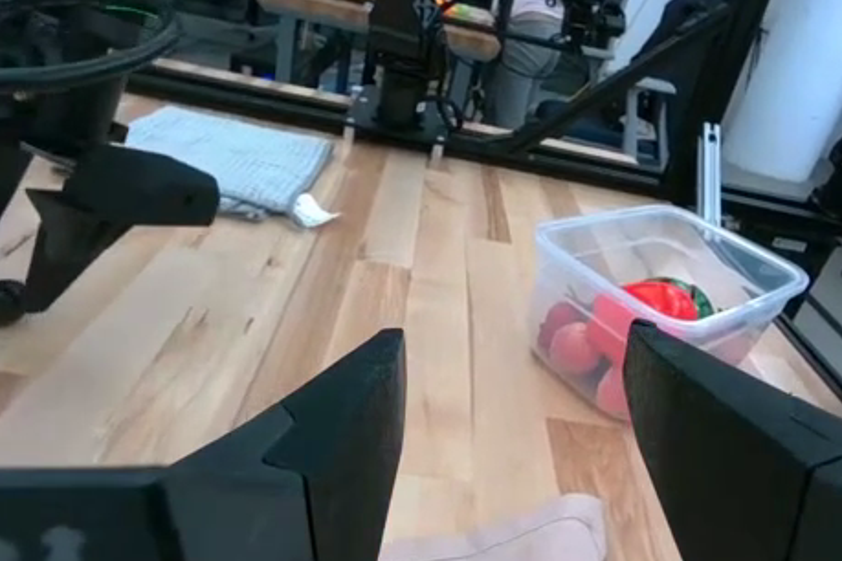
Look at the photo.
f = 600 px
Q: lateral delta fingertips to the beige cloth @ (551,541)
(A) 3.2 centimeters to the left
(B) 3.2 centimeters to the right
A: B
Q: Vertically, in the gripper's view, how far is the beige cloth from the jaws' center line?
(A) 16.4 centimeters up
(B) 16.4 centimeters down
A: B
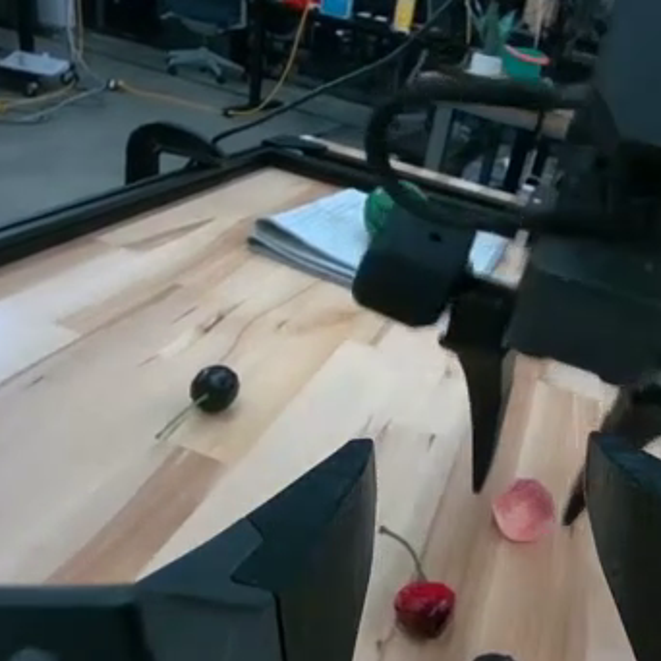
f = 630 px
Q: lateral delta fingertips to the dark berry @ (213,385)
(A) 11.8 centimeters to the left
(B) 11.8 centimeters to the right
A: A
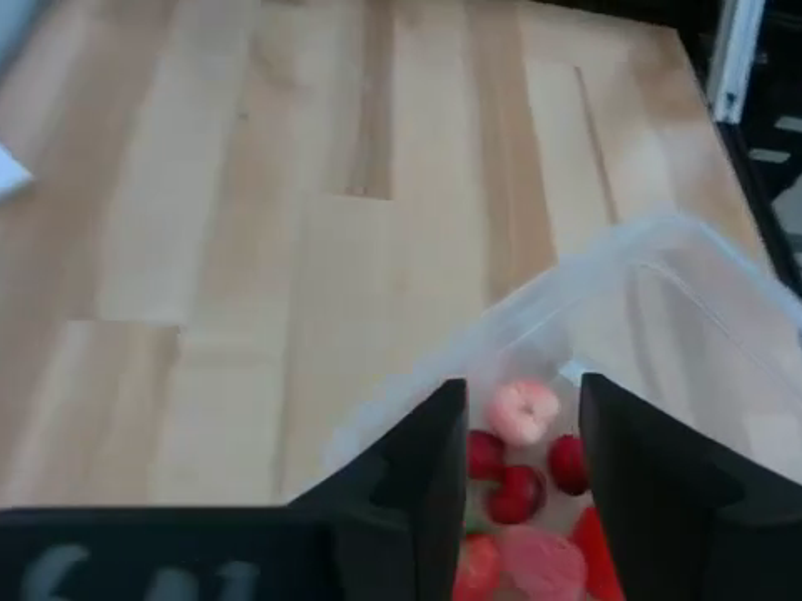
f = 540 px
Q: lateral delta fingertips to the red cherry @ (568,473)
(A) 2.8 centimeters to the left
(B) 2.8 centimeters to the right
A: B
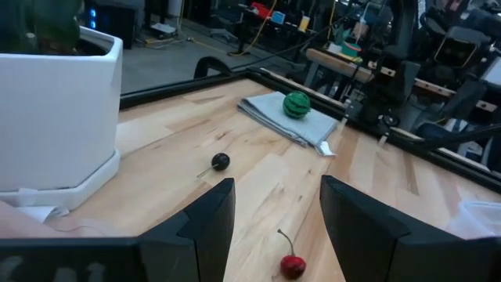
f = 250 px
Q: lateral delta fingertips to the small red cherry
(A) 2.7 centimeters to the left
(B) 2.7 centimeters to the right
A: B
